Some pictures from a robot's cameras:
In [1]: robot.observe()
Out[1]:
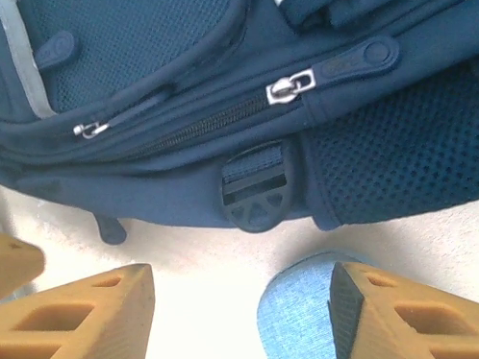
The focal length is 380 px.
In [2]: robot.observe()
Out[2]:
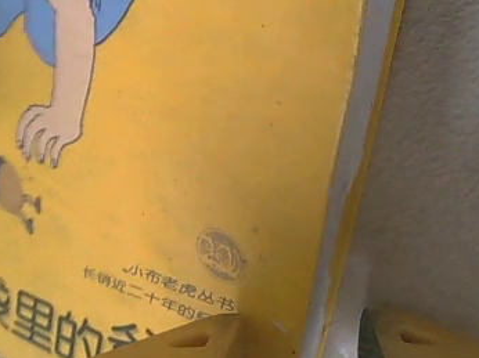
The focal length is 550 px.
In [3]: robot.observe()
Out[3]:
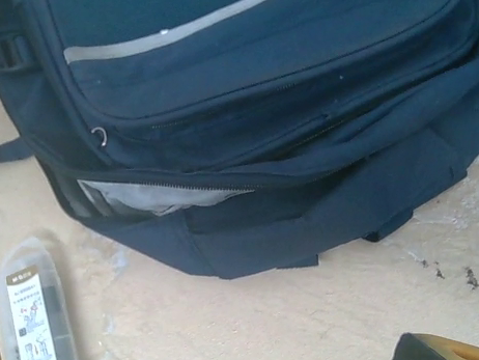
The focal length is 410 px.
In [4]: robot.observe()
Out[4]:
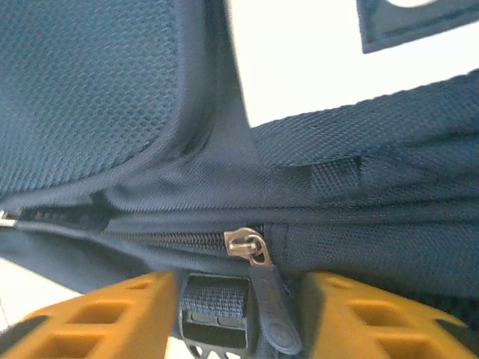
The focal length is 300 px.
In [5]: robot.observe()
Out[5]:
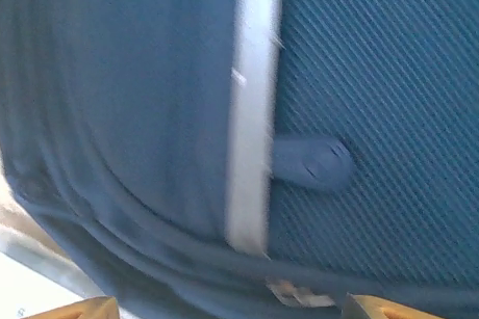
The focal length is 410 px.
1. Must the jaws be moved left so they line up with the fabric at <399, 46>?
no
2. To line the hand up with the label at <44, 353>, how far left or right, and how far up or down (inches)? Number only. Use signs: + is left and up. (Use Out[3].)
(+3.9, -5.0)
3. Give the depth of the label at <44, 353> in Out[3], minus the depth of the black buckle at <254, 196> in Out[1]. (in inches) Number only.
4.9
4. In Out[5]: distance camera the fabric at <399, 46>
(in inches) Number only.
4.1
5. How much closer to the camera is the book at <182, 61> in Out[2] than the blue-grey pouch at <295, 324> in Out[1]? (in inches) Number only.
2.7
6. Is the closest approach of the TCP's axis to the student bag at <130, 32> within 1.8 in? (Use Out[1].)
no
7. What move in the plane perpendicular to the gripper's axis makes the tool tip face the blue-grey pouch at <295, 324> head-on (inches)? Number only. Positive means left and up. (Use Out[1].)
(-0.8, -2.4)
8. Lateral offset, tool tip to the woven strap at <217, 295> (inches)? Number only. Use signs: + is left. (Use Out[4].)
+0.3
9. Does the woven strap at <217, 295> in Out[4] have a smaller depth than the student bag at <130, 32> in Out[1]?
yes
